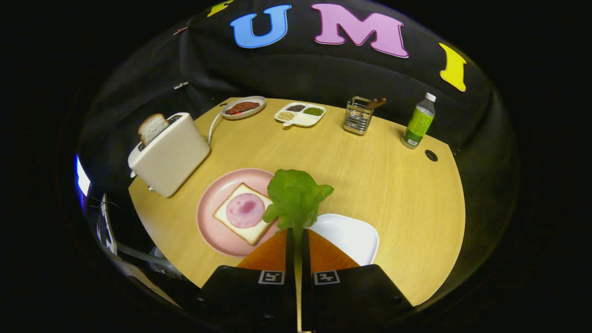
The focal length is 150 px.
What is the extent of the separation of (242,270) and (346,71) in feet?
2.21

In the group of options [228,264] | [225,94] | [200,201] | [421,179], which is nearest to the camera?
[228,264]

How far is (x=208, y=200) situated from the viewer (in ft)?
0.91

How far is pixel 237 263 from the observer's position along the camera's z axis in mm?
214

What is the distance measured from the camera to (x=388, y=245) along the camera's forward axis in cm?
21.9

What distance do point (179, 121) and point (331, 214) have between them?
16.46 inches

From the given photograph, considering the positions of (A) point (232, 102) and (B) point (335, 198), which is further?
(A) point (232, 102)

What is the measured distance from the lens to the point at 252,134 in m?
0.46

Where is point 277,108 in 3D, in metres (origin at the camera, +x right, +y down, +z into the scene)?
(-0.095, -0.303, 0.570)

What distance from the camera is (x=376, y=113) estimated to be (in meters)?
0.55

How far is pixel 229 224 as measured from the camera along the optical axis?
0.24 meters

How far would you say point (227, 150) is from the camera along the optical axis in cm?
41.7

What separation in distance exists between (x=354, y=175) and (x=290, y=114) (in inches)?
13.19

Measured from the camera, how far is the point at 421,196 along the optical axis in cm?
27.6

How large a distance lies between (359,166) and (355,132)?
0.15 m

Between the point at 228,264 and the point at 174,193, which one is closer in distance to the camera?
the point at 228,264

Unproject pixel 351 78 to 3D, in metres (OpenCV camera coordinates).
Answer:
(0.202, -0.424, 0.461)

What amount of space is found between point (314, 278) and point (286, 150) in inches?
14.50

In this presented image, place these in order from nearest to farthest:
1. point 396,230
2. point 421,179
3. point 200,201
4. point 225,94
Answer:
point 396,230 < point 200,201 < point 421,179 < point 225,94

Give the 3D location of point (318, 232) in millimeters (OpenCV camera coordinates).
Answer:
(32, 124, 252)

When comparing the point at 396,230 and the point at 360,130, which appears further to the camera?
the point at 360,130

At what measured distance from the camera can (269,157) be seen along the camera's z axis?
1.272 ft

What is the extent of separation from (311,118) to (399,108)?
38.9cm
